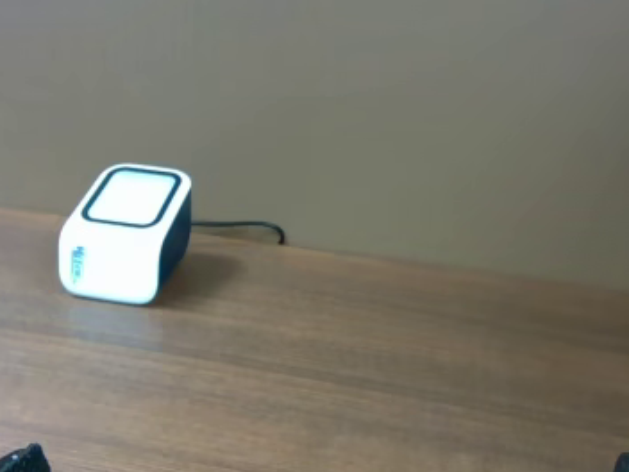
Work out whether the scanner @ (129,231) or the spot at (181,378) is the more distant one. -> I think the scanner @ (129,231).
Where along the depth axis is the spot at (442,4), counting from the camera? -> It's about 531 millimeters away.
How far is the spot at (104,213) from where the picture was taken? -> It's 507 millimeters away.
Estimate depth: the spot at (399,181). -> Close to 601 millimeters.
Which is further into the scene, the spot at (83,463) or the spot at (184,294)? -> The spot at (184,294) is deeper.
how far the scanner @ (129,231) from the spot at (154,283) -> roughly 48 millimeters
